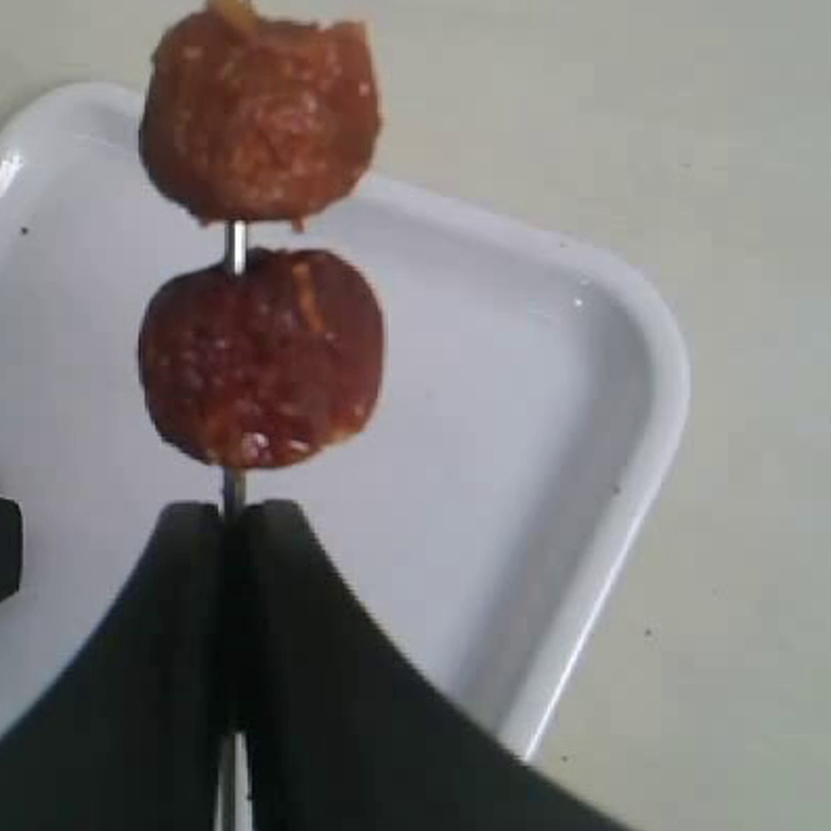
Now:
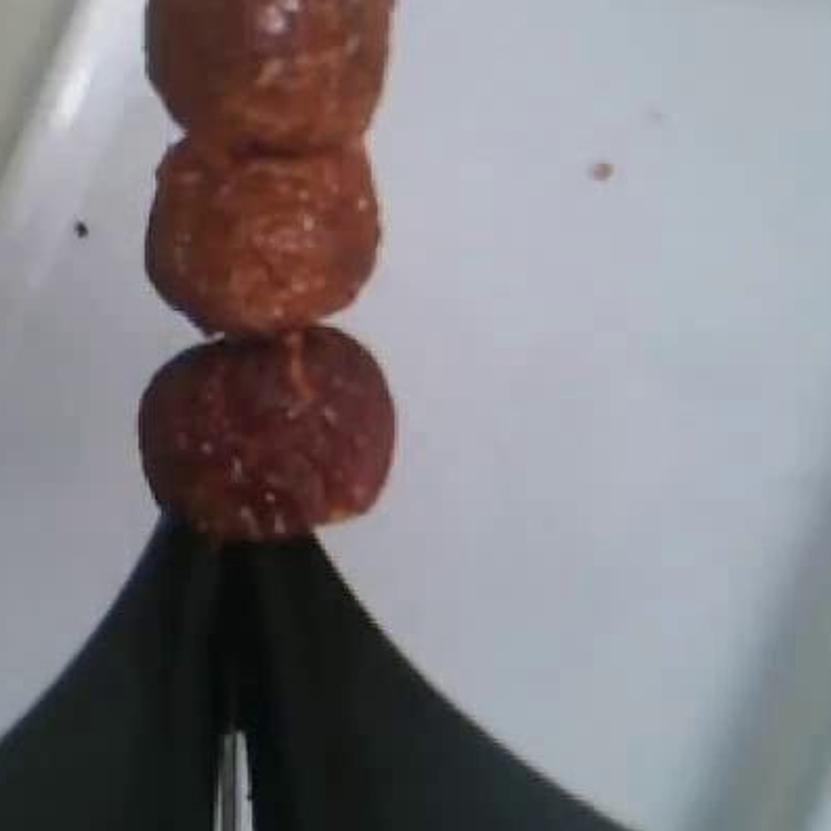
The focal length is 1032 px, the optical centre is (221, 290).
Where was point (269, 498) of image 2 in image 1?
moved
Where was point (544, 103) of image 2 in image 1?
hidden
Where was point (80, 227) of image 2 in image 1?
out of view
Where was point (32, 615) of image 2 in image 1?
out of view
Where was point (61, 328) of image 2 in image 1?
out of view
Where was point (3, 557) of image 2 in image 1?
out of view
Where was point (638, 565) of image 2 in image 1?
hidden
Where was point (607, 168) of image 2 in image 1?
hidden
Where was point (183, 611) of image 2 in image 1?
on the gripper
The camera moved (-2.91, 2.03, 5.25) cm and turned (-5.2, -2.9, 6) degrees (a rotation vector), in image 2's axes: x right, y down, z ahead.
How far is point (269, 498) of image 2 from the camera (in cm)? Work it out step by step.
In image 1: it moved, so can't triangulate
Estimated depth ~ 10.0 cm
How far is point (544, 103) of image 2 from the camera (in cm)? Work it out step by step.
In image 1: hidden, so can't triangulate
Estimated depth ~ 18.7 cm
